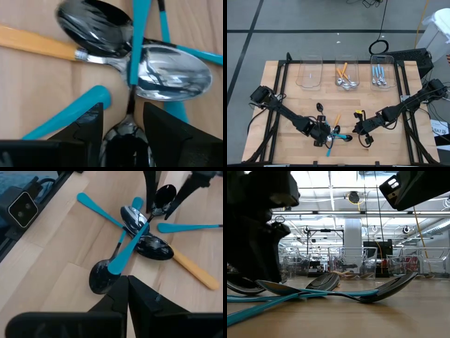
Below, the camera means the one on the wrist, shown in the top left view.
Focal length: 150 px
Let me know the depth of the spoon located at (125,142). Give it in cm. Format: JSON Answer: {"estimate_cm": 10.0}
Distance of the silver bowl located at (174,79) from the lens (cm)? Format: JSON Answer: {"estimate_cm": 9.9}
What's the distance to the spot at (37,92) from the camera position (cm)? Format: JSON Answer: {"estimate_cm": 12.6}
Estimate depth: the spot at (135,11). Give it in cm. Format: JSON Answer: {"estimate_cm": 12.0}
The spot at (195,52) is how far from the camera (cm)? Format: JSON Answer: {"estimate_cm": 11.6}
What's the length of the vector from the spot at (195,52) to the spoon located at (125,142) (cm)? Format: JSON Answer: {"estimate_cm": 8.5}
